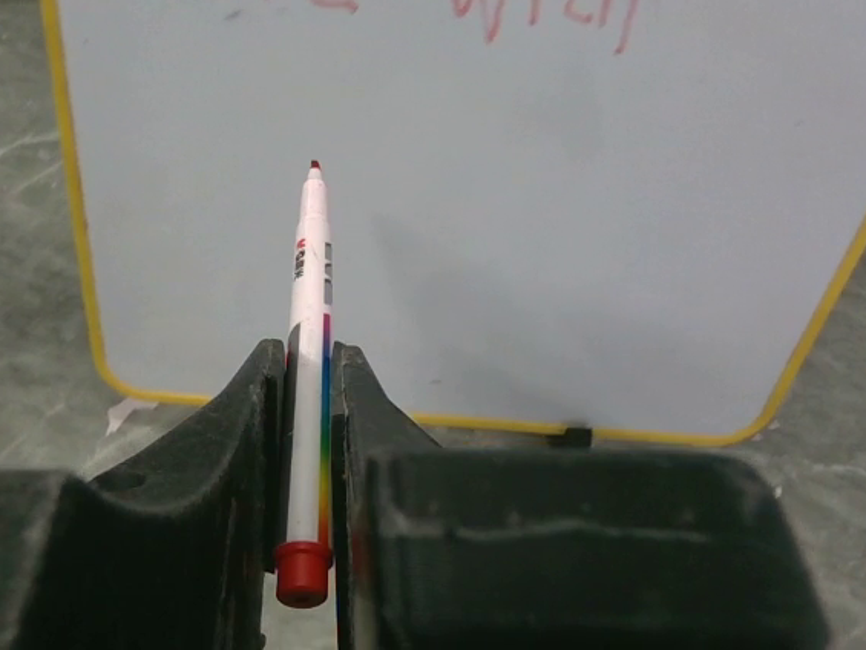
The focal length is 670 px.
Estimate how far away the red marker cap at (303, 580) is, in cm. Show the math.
Real size ≈ 1.1 cm
Endpoints: (303, 541), (303, 607)
Size in pixels = 607 − 541 = 66 px
Depth = focal length × real size / size in pixels = 670 × 1.1 / 66 = 11.2 cm
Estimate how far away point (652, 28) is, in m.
0.25
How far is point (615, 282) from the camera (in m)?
0.30
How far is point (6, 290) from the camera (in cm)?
38.8
